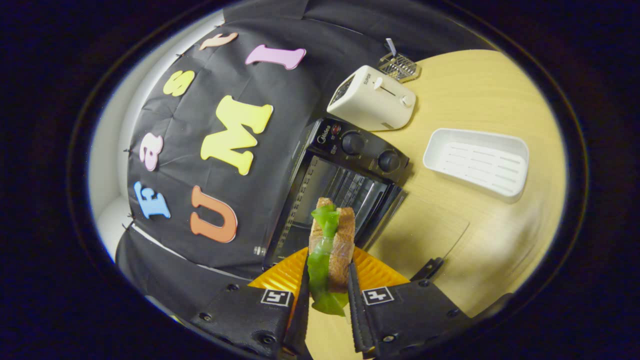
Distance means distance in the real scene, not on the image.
**Please determine how far apart the spot at pixel (254, 117) and the spot at pixel (370, 263) are. Answer in a sentence.**
I get 68.7 centimetres.

**Which sits closer to the camera, the spot at pixel (364, 143) or the spot at pixel (294, 122), in this frame? Tell me briefly.**
Closer: the spot at pixel (364, 143)

**What's farther from the viewpoint: the spot at pixel (259, 133) or the spot at pixel (370, 263)? Answer in a sentence.**
I'd go with the spot at pixel (259, 133).

**Let me know the depth of the spot at pixel (254, 117). Tell me briefly.**
Roughly 57.7 centimetres from the viewpoint.

**Roughly how far is the spot at pixel (380, 290) from the spot at pixel (259, 133) in the actual scene? Tell me briefly.**
67.8 centimetres

